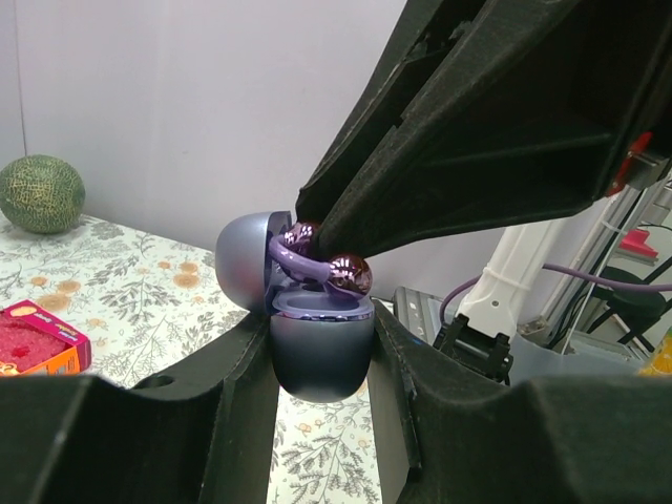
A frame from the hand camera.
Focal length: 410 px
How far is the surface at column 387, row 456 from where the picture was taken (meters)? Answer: Roughly 0.094 meters from the viewpoint.
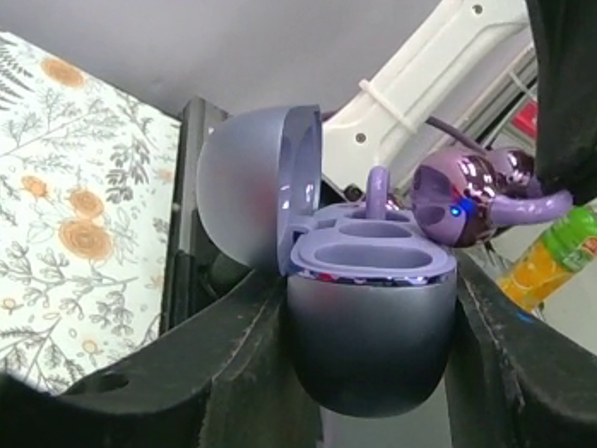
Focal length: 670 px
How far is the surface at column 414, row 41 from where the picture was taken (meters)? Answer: Roughly 0.453 meters from the viewpoint.
